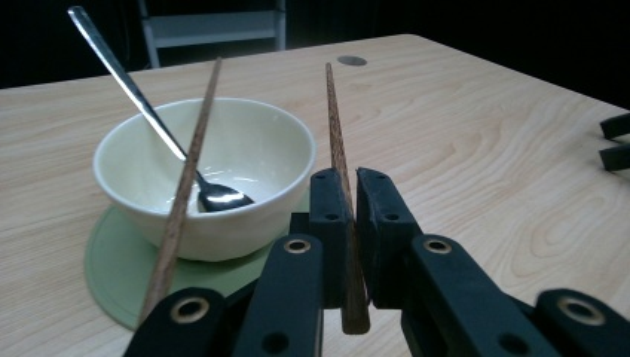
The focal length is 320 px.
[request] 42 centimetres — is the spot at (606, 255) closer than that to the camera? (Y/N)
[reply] Y
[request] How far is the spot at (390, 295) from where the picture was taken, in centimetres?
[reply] 8.1 centimetres or so.
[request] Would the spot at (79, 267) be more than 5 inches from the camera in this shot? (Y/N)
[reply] Y
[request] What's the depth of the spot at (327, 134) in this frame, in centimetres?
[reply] About 34.3 centimetres from the camera.
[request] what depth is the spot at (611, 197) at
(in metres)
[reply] Roughly 0.299 metres.
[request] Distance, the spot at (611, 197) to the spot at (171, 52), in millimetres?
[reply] It's about 1850 millimetres.
